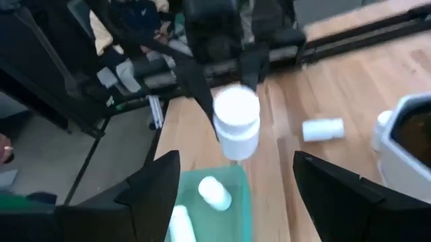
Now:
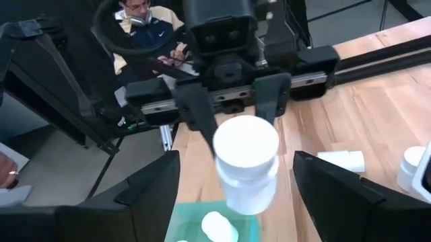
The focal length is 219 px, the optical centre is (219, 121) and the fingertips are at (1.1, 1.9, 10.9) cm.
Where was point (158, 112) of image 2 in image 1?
[161, 87]
